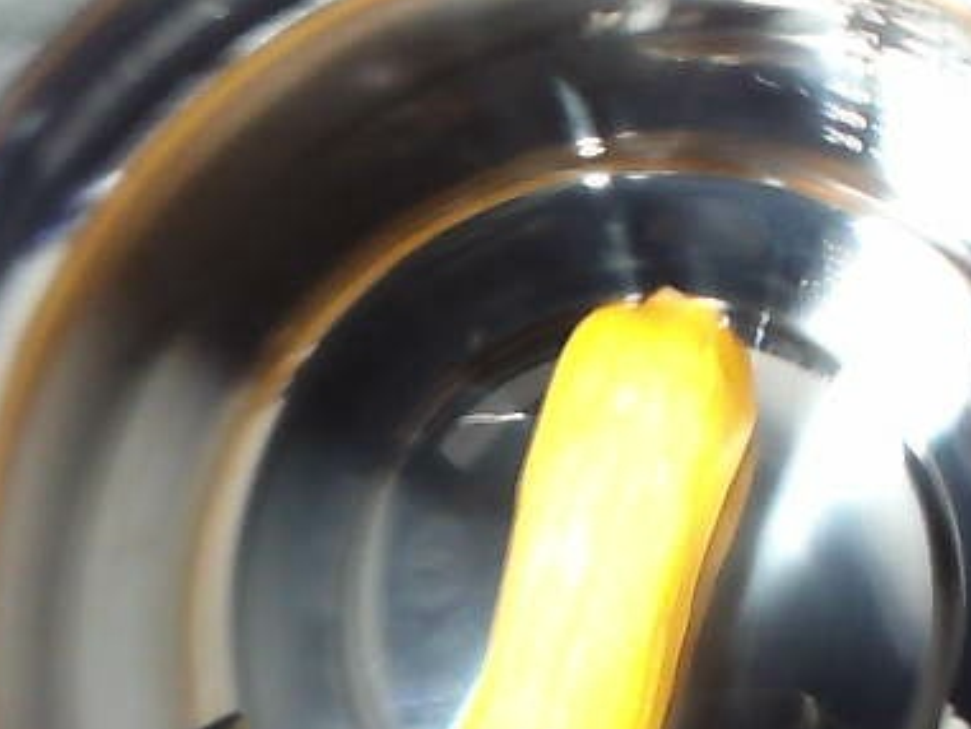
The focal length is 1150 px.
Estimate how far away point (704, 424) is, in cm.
20.2
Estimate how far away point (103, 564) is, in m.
0.21
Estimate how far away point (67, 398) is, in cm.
20.4
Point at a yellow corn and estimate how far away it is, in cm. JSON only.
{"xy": [589, 641], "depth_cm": 19.8}
